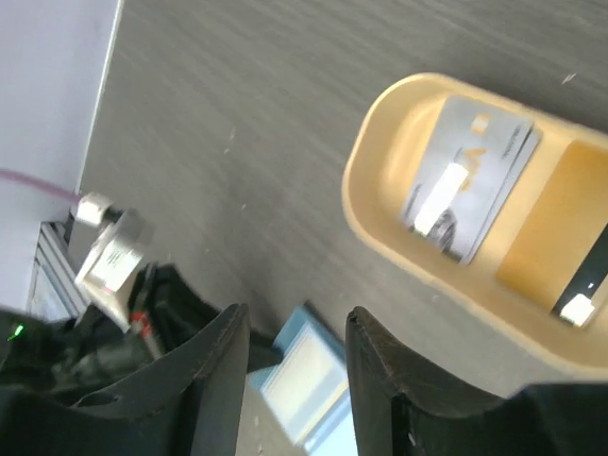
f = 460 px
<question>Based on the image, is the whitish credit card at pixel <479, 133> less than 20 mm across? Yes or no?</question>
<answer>No.</answer>
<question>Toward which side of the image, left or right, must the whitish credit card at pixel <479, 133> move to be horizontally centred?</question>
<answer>left</answer>
